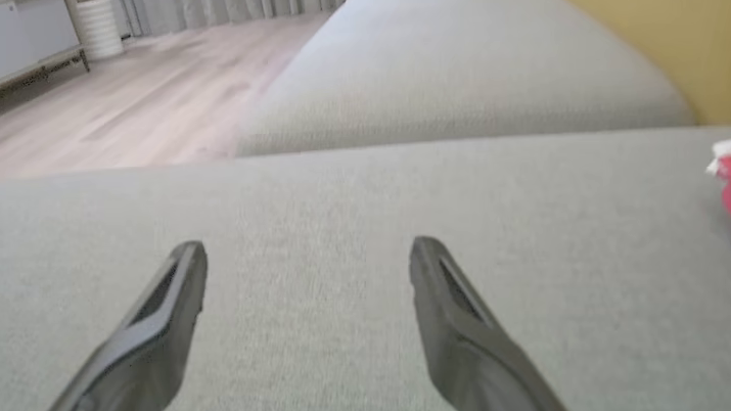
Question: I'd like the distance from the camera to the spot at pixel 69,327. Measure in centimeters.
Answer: 26.0 centimeters

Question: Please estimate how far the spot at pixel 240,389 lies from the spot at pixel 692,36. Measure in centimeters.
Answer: 67.7 centimeters

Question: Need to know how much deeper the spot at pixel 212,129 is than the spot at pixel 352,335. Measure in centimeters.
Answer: 144.9 centimeters

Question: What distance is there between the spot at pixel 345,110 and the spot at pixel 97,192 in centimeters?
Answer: 32.4 centimeters

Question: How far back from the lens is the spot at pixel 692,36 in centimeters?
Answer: 64.6 centimeters

